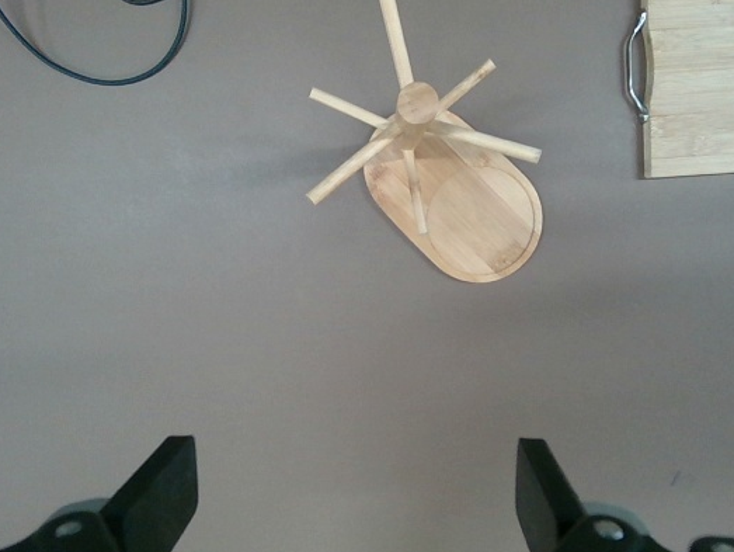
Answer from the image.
1. Say how far the point at (250, 476) is from the point at (577, 2). Report lengths in centimeters.
About 65.4 cm.
2. What's the depth of the point at (294, 549) in this frame, in centimeters?
About 66.8 cm.
3. How far would I have to move to get from the point at (294, 549) to the point at (578, 427) in a straight line, in centimeters?
About 37.3 cm.
4. How far apart are the point at (129, 18) and the point at (418, 545) in real space, point to point, in centimeters?
About 68.8 cm.
